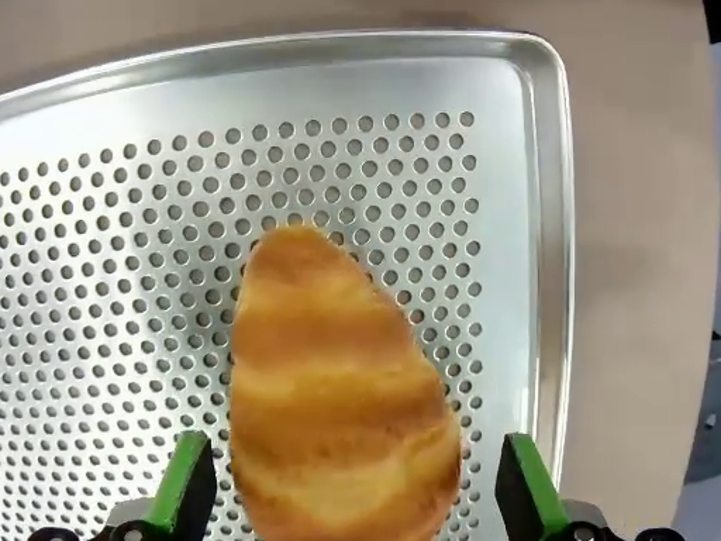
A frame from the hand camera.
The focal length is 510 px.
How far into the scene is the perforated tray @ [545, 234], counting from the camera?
16.6 cm
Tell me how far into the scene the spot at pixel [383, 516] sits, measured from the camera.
12.0 cm
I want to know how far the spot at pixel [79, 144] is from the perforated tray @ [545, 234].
15.6 cm
